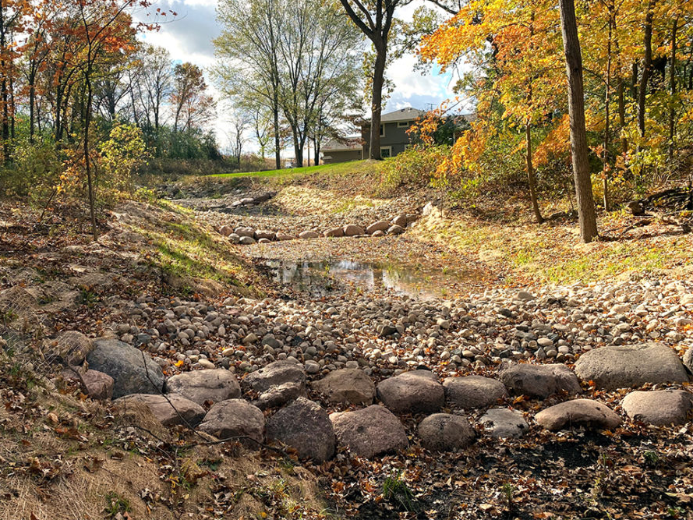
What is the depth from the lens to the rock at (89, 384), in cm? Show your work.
Edge pixels: (61, 372), (113, 388)
Actual size across the view ≈ 40.4 cm
Apparent size = √((113 - 61)² + (388 - 372)²) = 54 px
Focal length ≈ 460 px
Depth = focal length · actual size / apparent size = 460 · 40.4 / 54 = 344.1 cm
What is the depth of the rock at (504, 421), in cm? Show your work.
Edge pixels: (480, 423), (528, 423)
Actual size across the view ≈ 35.6 cm
Apparent size = 528 - 480 = 48 px
Depth = focal length · actual size / apparent size = 460 · 35.6 / 48 = 341.2 cm
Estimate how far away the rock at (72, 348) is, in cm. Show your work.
Edge pixels: (57, 337), (84, 361)
Actual size across the view ≈ 29.7 cm
Apparent size = √((84 - 57)² + (361 - 337)²) = 36 px
Depth = focal length · actual size / apparent size = 460 · 29.7 / 36 = 379.5 cm
